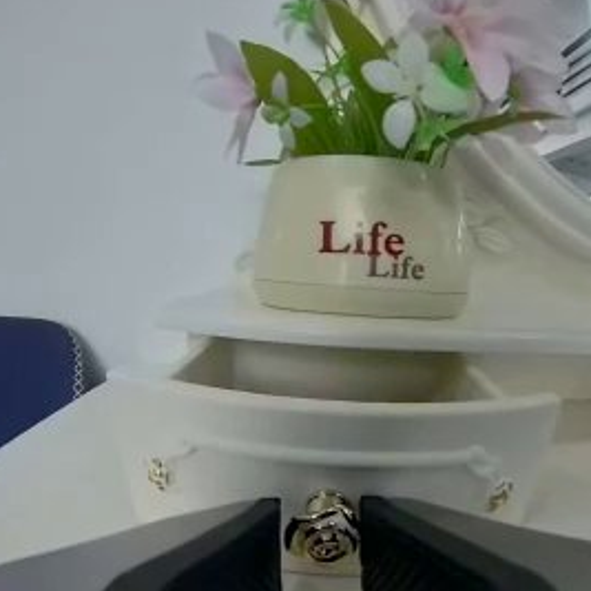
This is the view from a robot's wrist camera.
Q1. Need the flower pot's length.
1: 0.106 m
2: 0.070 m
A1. 1

